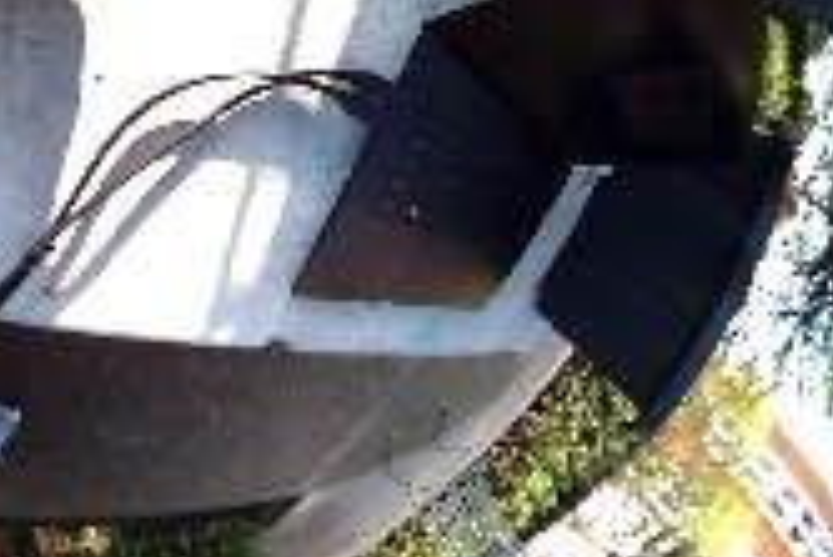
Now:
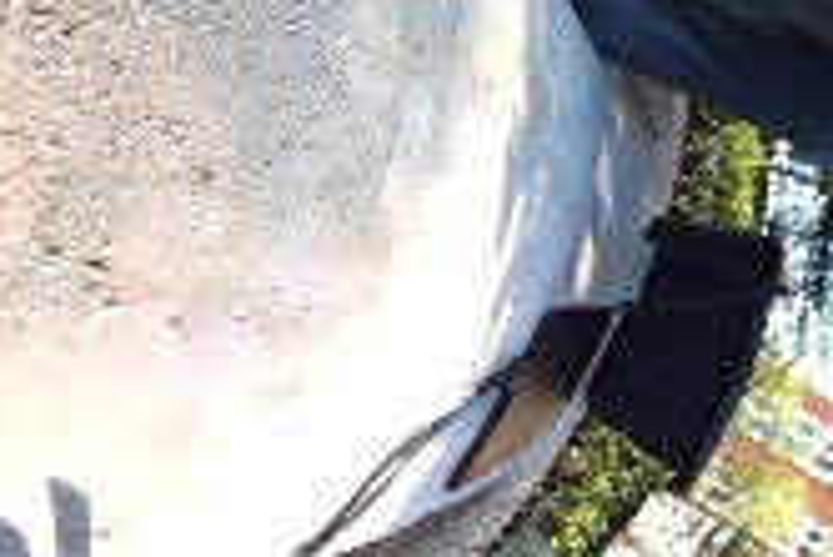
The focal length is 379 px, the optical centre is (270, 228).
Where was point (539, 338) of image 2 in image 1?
[410, 65]
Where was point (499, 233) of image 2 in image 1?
out of view
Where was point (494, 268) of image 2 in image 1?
out of view
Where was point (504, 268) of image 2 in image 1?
out of view
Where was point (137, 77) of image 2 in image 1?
out of view
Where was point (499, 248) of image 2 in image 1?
out of view
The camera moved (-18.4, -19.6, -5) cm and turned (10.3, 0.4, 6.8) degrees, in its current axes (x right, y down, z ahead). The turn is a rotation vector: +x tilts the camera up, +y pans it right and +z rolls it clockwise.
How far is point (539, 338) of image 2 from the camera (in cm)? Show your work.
Match in image 1: (410, 65)
Lens distortion: too large to triangulate
Depth by eye ≈ 32.8 cm
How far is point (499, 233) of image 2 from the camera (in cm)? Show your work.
Match in image 1: out of view, so can't triangulate
Depth by eye ≈ 25.3 cm
